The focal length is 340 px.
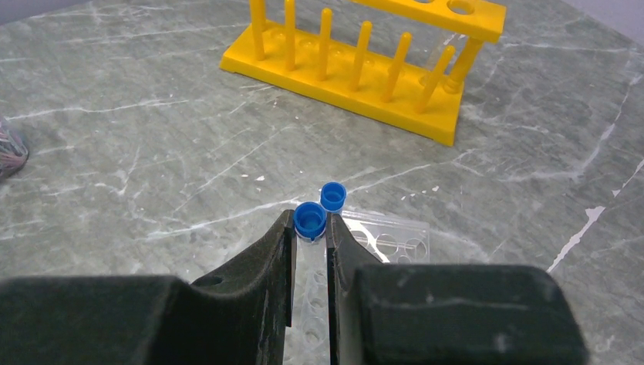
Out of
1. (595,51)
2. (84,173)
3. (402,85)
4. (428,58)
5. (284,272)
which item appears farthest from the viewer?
(595,51)

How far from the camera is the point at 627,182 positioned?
296 mm

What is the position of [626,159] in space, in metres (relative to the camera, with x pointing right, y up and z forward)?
(0.289, 0.022, 0.310)

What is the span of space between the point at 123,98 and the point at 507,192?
35.0 cm

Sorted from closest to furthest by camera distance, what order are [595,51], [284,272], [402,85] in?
[284,272] → [402,85] → [595,51]

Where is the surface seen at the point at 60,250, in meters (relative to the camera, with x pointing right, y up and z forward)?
(-0.180, -0.047, 0.230)

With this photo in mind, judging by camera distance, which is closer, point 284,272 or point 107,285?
point 107,285

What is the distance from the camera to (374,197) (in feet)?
0.883

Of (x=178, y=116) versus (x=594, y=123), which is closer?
(x=178, y=116)

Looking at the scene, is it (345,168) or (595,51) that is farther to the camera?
(595,51)

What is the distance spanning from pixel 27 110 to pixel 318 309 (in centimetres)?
30.1

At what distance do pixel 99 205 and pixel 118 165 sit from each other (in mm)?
36

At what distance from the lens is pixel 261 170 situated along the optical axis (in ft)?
0.903

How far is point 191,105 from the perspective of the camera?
1.004 ft

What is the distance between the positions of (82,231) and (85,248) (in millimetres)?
13

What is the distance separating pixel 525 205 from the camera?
0.276 metres

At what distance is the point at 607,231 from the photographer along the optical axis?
0.268m

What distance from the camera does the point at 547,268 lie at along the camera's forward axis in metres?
0.247

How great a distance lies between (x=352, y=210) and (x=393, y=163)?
0.060 meters

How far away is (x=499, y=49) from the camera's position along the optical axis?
0.385 meters

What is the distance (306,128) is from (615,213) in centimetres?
27.4

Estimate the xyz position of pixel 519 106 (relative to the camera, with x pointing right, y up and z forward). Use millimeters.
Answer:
(202, 77, 337)

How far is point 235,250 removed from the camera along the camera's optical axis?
23.9cm
